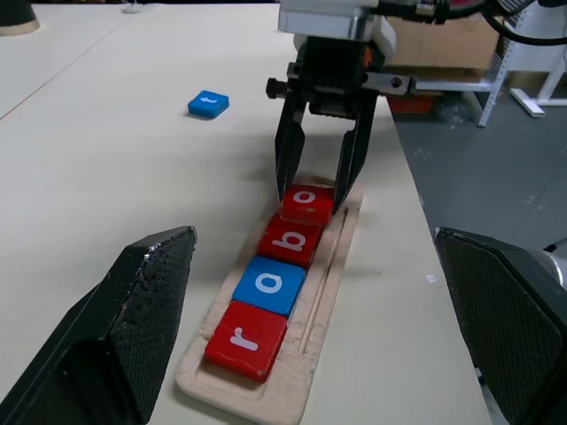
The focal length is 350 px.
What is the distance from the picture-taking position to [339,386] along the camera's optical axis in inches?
6.19

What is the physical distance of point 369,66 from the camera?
0.208 meters

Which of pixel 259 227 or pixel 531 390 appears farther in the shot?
pixel 259 227

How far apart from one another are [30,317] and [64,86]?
309 mm

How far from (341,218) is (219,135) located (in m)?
0.145

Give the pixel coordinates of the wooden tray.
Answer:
[330, 266]

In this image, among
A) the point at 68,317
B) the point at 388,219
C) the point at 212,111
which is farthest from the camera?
the point at 212,111

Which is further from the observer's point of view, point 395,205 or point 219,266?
point 395,205

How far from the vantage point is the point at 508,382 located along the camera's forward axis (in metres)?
0.069

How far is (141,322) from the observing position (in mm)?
68

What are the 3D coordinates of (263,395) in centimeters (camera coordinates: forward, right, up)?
(15.2, -0.8, -8.0)

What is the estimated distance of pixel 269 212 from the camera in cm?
23.8

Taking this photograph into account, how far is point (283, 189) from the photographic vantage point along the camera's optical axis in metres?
0.225

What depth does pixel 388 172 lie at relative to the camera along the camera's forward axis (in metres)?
0.275

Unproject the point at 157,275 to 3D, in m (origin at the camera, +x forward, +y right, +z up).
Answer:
(0.075, -0.027, -0.013)

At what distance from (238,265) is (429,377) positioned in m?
0.114

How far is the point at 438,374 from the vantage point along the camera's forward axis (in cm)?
16.2
